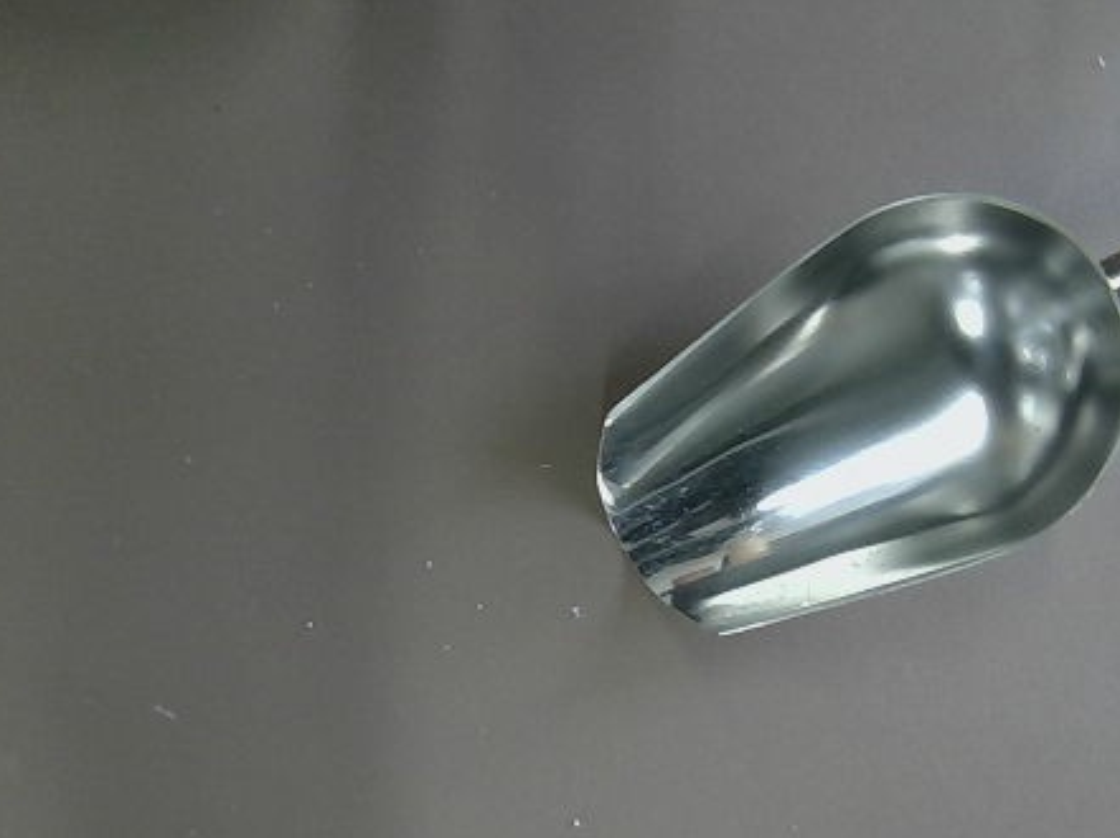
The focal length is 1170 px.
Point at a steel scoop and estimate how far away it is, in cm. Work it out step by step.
Location: (874, 422)
Edge pixels: (933, 195), (1111, 455)
Span in the image = sqrt((1111 - 933)**2 + (455 - 195)**2) = 315 px
Actual span ~ 8.3 cm
Depth = focal length * actual span / span in the image = 1170 * 8.3 / 315 = 30.8 cm
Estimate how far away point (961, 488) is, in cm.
31.9
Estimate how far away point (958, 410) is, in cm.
31.5
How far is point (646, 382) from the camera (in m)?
0.318
